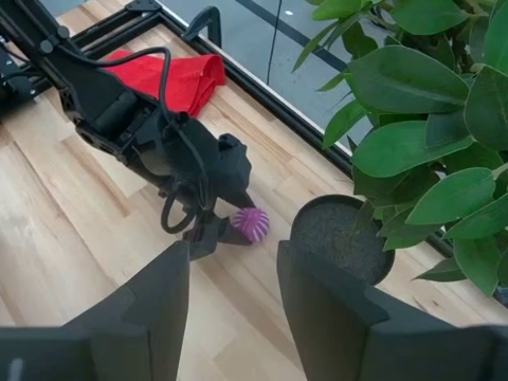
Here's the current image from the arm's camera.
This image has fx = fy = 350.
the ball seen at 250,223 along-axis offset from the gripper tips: 34.4 centimeters
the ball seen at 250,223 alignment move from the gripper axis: Right 5.2 centimeters and down 15.6 centimeters
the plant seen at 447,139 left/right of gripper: Right
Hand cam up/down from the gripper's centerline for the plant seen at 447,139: Up
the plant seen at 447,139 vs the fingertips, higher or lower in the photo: Higher
